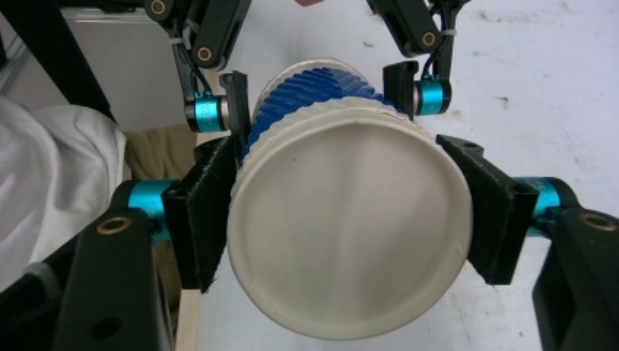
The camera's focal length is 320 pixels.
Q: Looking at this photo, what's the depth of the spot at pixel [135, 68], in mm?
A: 1142 millimetres.
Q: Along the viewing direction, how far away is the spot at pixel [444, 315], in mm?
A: I'd say 198 millimetres.
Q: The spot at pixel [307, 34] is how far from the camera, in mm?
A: Close to 324 millimetres.
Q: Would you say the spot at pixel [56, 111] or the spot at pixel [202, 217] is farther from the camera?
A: The spot at pixel [56, 111] is deeper.
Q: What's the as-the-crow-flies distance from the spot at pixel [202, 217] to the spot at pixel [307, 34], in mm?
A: Estimated: 290 millimetres.
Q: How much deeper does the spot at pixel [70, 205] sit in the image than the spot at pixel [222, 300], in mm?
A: 75 millimetres farther.
